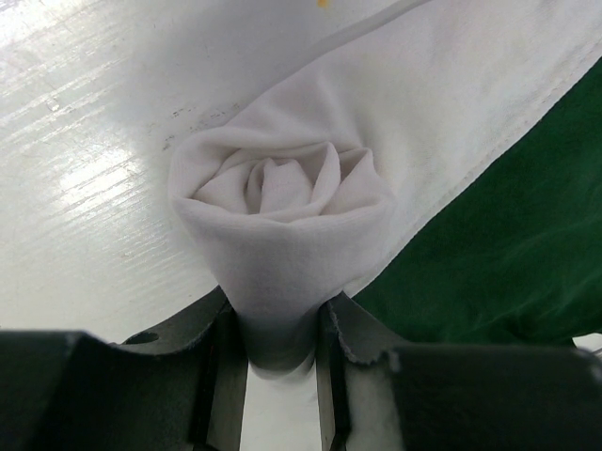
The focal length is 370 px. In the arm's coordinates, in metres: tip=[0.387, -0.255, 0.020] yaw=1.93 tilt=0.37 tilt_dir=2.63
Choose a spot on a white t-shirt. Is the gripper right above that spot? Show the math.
White t-shirt: at (282, 201)
Going straight down, the gripper lands at: (285, 271)
Offset right in the image ≈ -0.001 m
Offset up in the image ≈ 0.037 m
Image right, in the arm's axes = (cos(yaw), sin(yaw)) = (cos(1.93), sin(1.93)) = (-0.352, 0.936)
Image up, in the arm's axes = (-sin(yaw), cos(yaw)) = (-0.936, -0.352)
Move = offset right * image right + offset up * image up = -0.001 * (-0.352, 0.936) + 0.037 * (-0.936, -0.352) = (-0.034, -0.014) m
Goal = tip + move = (0.387, -0.255) + (-0.034, -0.014) = (0.353, -0.269) m
Length of the move = sqrt((-0.034)^2 + (-0.014)^2) = 0.037 m
Lined up (within 0.02 m)? 0.037 >= 0.02, so no
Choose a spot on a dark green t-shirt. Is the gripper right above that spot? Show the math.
Dark green t-shirt: at (498, 255)
Going straight down, the gripper lands at: (285, 271)
Offset right in the image ≈ 0.106 m
Offset up in the image ≈ -0.013 m, after correcting for the viewing angle (in raw pixels, the point is above the landing spot)
Image right, in the arm's axes = (cos(yaw), sin(yaw)) = (cos(1.93), sin(1.93)) = (-0.352, 0.936)
Image up, in the arm's axes = (-sin(yaw), cos(yaw)) = (-0.936, -0.352)
Move = offset right * image right + offset up * image up = 0.106 * (-0.352, 0.936) + (-0.013) * (-0.936, -0.352) = (-0.025, 0.104) m
Goal = tip + move = (0.387, -0.255) + (-0.025, 0.104) = (0.362, -0.151) m
Length of the move = sqrt((-0.025)^2 + 0.104^2) = 0.107 m
Lined up (within 0.02 m)? 0.107 >= 0.02, so no
